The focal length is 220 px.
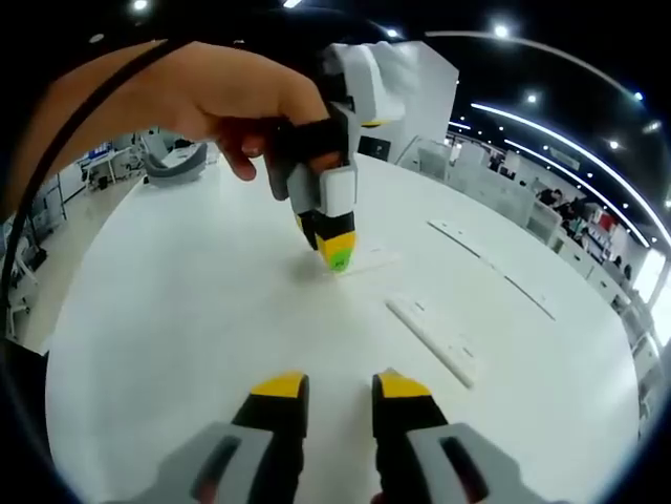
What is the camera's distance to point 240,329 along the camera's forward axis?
149mm

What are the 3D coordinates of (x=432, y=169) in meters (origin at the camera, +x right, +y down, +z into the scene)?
(1.075, -1.116, 2.173)

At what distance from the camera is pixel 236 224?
0.278 meters

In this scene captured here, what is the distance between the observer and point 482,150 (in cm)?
166.0

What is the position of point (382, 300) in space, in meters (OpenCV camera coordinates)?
(0.041, 0.031, 0.203)

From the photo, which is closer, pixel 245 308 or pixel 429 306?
pixel 245 308

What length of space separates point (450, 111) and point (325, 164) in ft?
11.960

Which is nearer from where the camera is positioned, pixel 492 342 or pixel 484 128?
pixel 492 342

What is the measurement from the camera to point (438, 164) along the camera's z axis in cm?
209.5

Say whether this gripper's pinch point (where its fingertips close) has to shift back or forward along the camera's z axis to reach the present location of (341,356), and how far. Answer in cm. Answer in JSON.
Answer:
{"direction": "forward", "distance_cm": 1.9}

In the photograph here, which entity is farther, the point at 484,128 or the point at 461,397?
the point at 484,128

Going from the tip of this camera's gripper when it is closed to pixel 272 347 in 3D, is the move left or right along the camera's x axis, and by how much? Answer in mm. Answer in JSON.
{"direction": "left", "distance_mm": 57}

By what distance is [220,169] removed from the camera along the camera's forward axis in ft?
1.771

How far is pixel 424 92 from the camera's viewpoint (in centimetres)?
201.4

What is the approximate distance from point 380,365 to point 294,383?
0.075 metres

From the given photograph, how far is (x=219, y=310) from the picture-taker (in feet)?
0.520

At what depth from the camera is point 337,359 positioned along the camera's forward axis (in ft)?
0.473

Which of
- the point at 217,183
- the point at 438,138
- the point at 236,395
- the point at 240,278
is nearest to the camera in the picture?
the point at 236,395

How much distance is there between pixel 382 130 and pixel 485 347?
117.40 inches

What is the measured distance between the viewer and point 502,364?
0.491 ft

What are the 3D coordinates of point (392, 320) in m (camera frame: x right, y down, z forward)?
(0.047, 0.046, 0.183)

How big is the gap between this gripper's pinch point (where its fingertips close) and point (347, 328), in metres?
0.043

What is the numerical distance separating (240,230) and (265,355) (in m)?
0.185

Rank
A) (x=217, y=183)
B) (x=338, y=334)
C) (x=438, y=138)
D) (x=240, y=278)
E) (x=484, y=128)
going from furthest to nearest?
(x=484, y=128) > (x=438, y=138) > (x=217, y=183) > (x=240, y=278) > (x=338, y=334)

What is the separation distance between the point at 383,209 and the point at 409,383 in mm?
377

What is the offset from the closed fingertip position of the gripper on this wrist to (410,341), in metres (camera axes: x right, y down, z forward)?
(0.048, 0.005, 0.038)

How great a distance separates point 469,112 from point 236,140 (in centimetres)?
624.6
